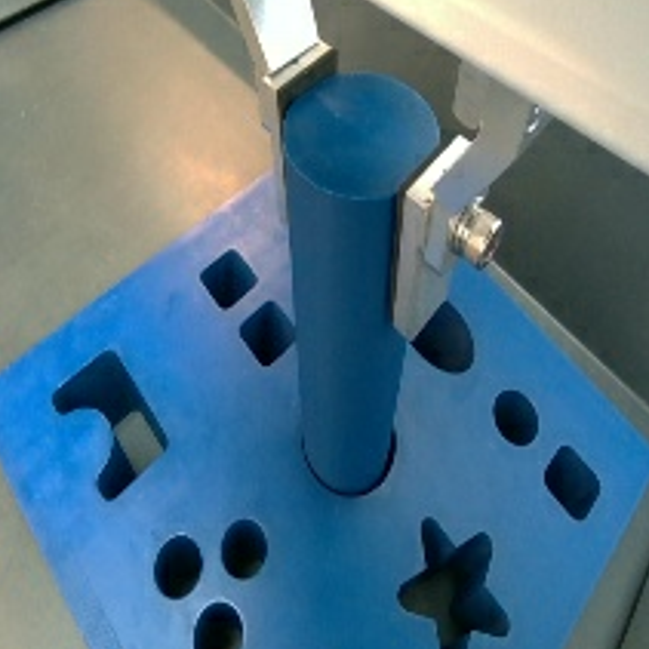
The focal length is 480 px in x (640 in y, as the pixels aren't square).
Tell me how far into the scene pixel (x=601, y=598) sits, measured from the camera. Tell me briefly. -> 24.6 cm, roughly.
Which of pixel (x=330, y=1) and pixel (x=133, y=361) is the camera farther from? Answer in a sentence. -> Pixel (x=330, y=1) is more distant.
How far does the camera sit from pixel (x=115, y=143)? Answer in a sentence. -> That's 35.9 cm.
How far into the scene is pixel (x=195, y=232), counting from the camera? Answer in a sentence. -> I'd estimate 26.0 cm.
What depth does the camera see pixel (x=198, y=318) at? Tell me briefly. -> Close to 23.8 cm.
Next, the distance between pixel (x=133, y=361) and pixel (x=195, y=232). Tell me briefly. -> ~6.4 cm
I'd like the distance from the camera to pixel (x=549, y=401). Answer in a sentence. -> It's 23.5 cm away.
